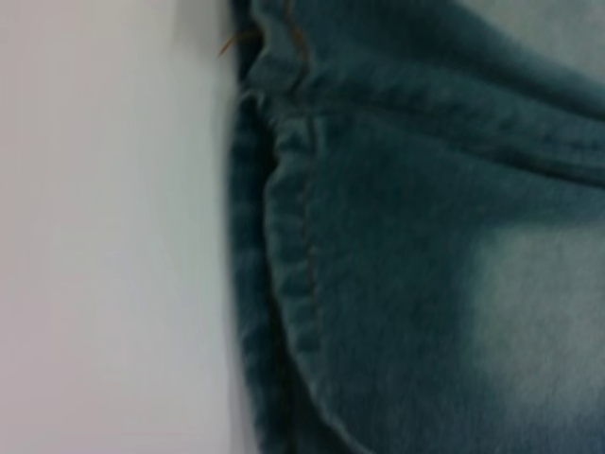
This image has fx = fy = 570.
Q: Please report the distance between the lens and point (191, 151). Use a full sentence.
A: The camera is separated from point (191, 151) by 16.9 centimeters.
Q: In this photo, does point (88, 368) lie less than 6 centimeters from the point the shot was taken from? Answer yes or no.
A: No.
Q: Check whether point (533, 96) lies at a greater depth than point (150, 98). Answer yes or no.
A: Yes.
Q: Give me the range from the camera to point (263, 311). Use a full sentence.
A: The camera sees point (263, 311) at a depth of 17.4 centimeters.
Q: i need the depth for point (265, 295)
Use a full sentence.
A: Looking through the camera, point (265, 295) is about 17.4 centimeters away.
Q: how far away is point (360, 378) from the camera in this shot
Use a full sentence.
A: By my estimate, point (360, 378) is 19.0 centimeters from the camera.
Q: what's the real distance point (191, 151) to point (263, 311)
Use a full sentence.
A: Point (263, 311) lies at a distance from point (191, 151) of about 5.2 centimeters.
